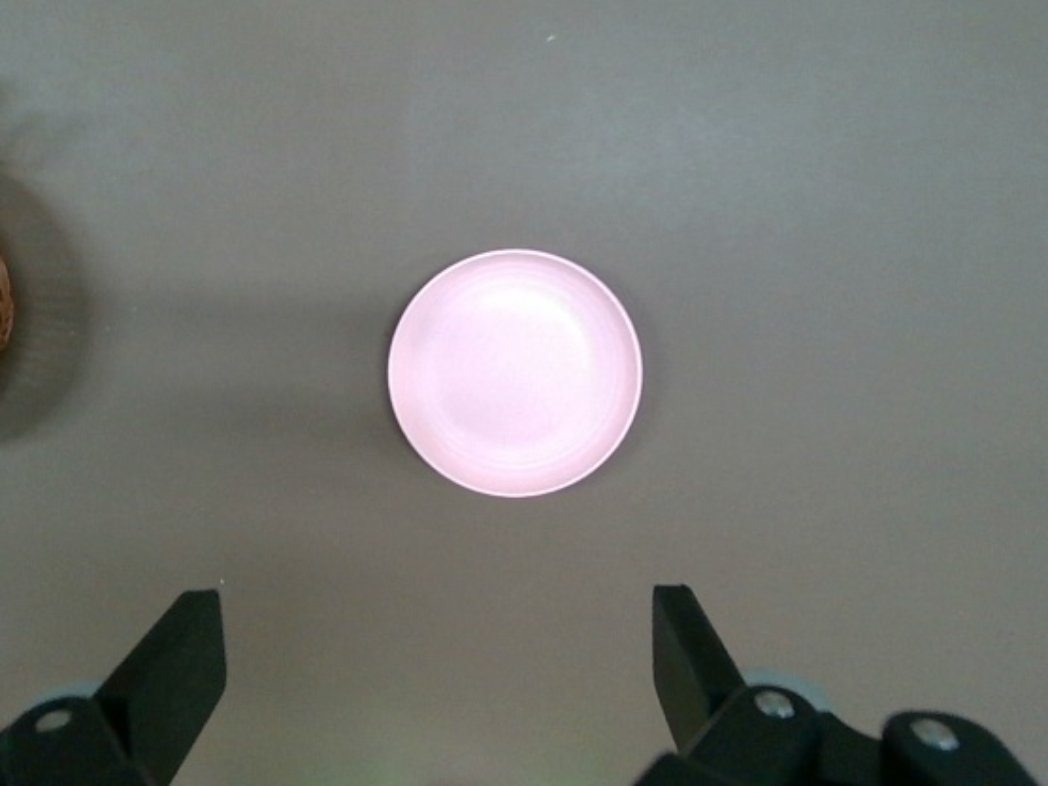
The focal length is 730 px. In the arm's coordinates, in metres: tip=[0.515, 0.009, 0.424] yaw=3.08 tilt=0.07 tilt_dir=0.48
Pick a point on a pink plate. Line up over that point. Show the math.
Pink plate: at (513, 351)
Going straight down, the gripper lands at: (501, 331)
Offset right in the picture ≈ 0.010 m
Offset up in the picture ≈ -0.016 m
Picture right, in the arm's axes = (cos(yaw), sin(yaw)) = (cos(3.08), sin(3.08)) = (-0.998, 0.062)
Picture up, in the arm's axes = (-sin(yaw), cos(yaw)) = (-0.062, -0.998)
Move = offset right * picture right + offset up * picture up = 0.010 * (-0.998, 0.062) + (-0.016) * (-0.062, -0.998) = (-0.009, 0.017) m
Goal = tip + move = (0.515, 0.009) + (-0.009, 0.017) = (0.506, 0.026) m
Length of the move = sqrt((-0.009)^2 + 0.017^2) = 0.019 m
Already lined up (within 0.02 m)? 0.019 < 0.02, so yes
